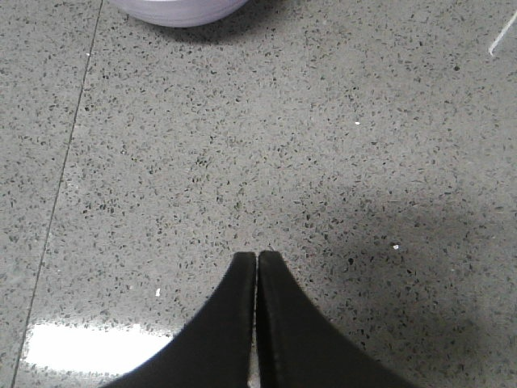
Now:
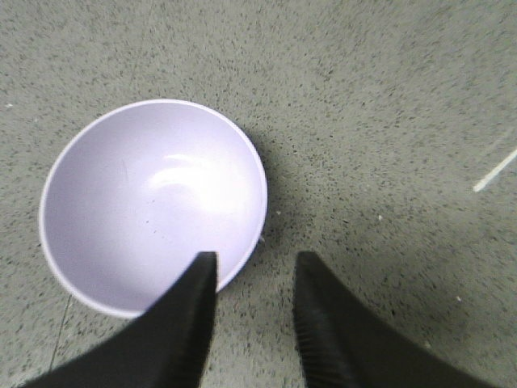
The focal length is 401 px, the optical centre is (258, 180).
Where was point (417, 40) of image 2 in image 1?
out of view
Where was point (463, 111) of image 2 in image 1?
out of view
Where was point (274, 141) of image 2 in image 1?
out of view
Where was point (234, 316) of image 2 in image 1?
[258, 55]
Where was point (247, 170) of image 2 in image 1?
out of view
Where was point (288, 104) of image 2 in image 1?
out of view
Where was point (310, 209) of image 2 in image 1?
out of view
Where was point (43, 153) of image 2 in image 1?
out of view
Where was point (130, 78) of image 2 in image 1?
out of view
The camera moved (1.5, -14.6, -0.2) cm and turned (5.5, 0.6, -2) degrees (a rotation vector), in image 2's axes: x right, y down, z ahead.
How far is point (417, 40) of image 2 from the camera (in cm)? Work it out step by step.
Match in image 1: out of view, so can't triangulate
Depth by eye ≈ 35.5 cm
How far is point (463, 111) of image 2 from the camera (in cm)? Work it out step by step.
Match in image 1: out of view, so can't triangulate
Depth by eye ≈ 32.6 cm
